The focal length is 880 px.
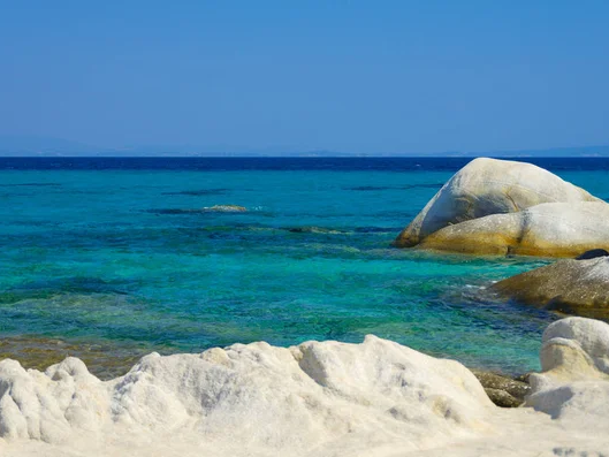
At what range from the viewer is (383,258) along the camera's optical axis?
1814 cm

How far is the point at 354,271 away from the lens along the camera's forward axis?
1658 cm

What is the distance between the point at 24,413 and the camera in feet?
18.9

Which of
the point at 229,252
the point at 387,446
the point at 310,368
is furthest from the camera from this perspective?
the point at 229,252

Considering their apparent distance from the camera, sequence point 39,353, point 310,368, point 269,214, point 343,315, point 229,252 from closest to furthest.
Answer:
1. point 310,368
2. point 39,353
3. point 343,315
4. point 229,252
5. point 269,214

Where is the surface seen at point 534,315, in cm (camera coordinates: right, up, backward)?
(310, -118, -1189)

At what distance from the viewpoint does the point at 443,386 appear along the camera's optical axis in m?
6.54

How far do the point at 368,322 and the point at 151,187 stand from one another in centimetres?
4273

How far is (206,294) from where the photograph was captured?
1425cm

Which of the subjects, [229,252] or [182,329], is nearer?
[182,329]

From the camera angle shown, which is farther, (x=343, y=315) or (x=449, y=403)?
(x=343, y=315)

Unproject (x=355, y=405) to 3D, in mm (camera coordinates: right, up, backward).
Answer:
(353, -1237, -6153)

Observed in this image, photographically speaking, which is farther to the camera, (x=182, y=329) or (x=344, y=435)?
(x=182, y=329)

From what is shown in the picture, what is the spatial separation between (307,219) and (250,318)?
16.7m

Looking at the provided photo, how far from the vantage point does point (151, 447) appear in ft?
18.3

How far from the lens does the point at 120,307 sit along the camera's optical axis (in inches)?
511

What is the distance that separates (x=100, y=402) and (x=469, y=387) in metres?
2.79

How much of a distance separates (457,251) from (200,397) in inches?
491

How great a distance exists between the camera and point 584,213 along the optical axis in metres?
17.6

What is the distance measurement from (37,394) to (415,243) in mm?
14280

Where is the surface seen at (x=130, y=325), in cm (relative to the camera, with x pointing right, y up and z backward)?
(-231, -128, -1171)

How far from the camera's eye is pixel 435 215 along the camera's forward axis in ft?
64.0

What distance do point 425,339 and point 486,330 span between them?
2.83 feet
